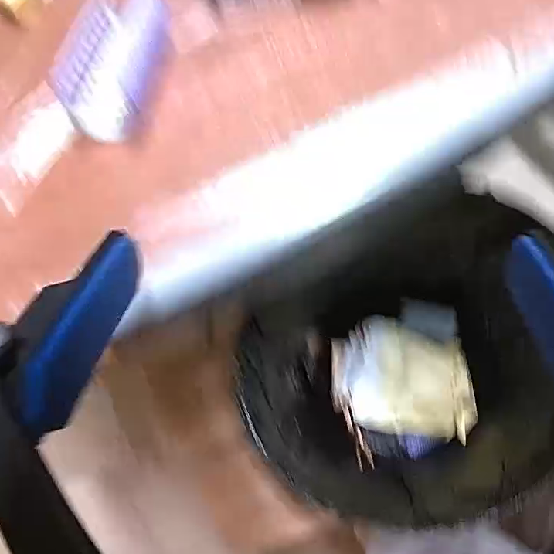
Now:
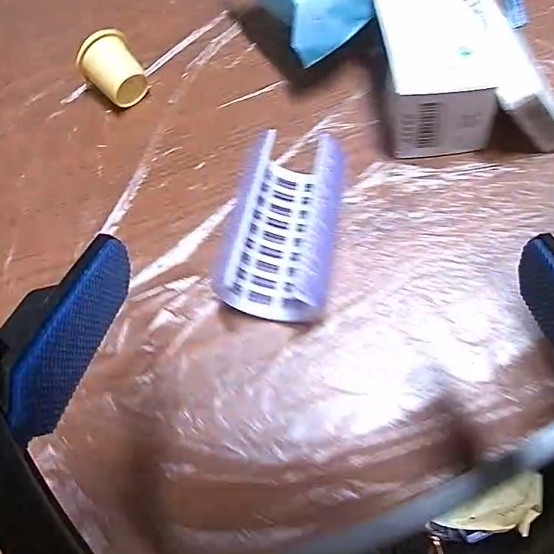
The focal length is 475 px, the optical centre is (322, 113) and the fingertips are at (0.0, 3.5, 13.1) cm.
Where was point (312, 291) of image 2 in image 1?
[131, 98]
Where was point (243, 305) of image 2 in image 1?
[89, 127]
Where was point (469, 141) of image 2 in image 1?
out of view
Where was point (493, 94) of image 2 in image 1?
out of view
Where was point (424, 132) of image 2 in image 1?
out of view
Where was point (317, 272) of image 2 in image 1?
[137, 86]
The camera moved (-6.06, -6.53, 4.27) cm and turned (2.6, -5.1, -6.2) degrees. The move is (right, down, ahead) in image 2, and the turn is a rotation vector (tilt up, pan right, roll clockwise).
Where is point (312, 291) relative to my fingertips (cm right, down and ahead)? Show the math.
In image 1: (131, 98)
Lens distortion: noticeable, but triangulation still works here
Without the rotation = (131, 98) rotated by (-2.6, 5.1, 6.2) degrees = (180, 102)
Parallax in y = 102 - 291 = -189 px
Pixels from centre = 102 - 113 = -11 px
Depth = (focal length * move down - pixels from centre * move ahead) / parallax = (475 * (-6.53) - (-11) * 4.27) / (-189) = (-3101.75 - (-46.97)) / (-189) = -3054.78 / (-189) = 16.2 cm
Right of the camera: about -0.4 cm
Down from the camera: about 6.3 cm
Offset = (right, down, depth) - fingertips = (-0.4, 6.3, 16.2) - (0.0, 3.5, 13.1) = (-0.4, 2.8, 3.1) cm
Between the fingers? no
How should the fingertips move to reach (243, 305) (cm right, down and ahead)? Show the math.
In image 1: (89, 127)
Lens distortion: too large to triangulate
Depth: about 16.6 cm
Right of the camera: about -3.0 cm
Down from the camera: about 7.2 cm
Offset = (right, down, depth) - fingertips = (-3.0, 7.2, 16.6) - (0.0, 3.5, 13.1) = (-3.0, 3.7, 3.5) cm
Between the fingers? no
